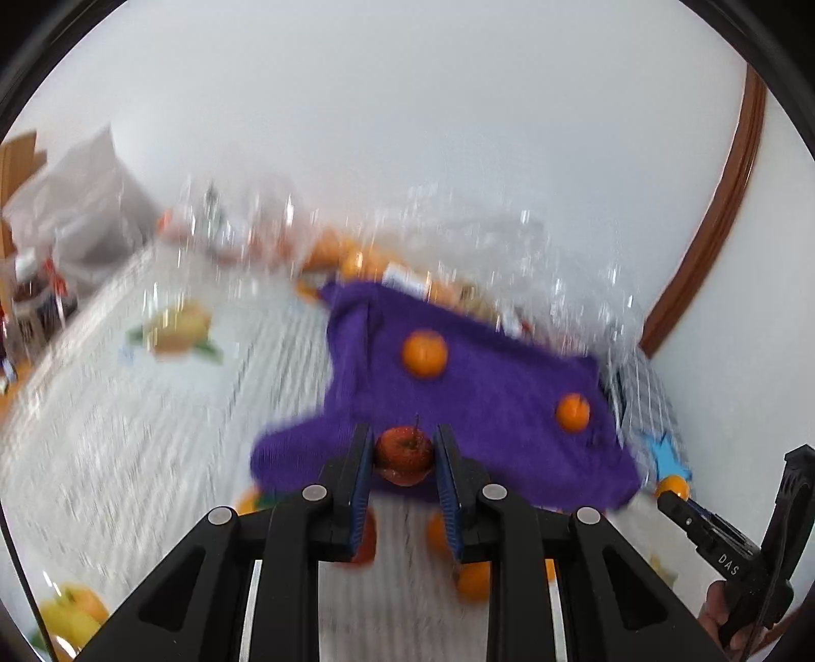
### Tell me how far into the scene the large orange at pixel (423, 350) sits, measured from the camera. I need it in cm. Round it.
28 cm

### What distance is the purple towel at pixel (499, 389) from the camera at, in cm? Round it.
33 cm

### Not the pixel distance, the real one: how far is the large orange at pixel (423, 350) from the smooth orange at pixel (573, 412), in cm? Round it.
19 cm

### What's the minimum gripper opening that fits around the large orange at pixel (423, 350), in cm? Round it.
4 cm

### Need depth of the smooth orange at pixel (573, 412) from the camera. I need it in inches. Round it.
12 in

